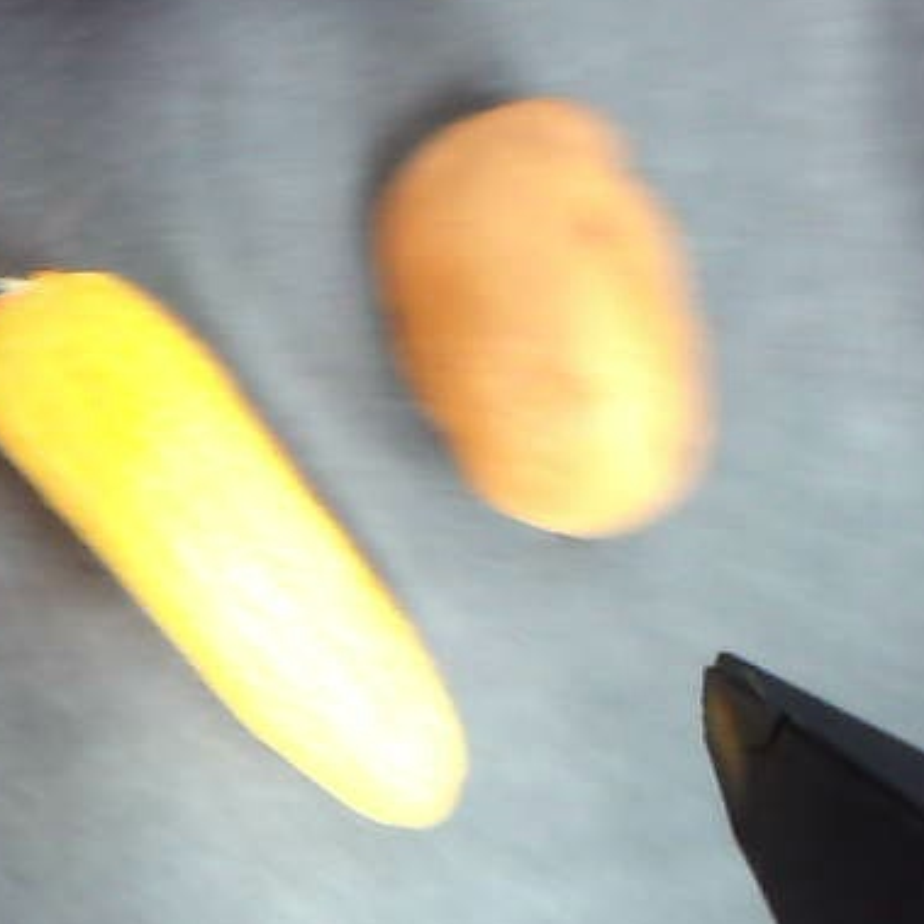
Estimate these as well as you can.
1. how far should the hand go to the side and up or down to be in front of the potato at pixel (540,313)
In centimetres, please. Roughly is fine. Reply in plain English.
Slide 4 centimeters right and 2 centimeters up.
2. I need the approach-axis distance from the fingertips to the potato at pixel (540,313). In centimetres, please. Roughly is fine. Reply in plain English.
Roughly 10 centimeters ahead of the tips.
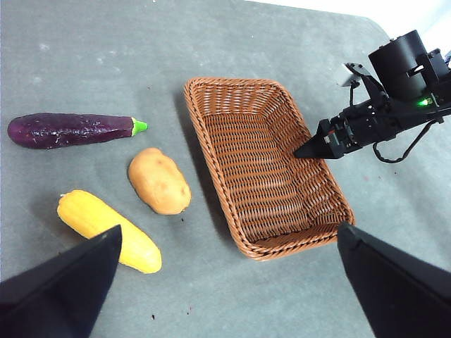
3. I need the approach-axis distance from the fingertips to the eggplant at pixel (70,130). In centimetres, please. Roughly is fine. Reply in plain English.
Roughly 28 centimeters ahead of the tips.
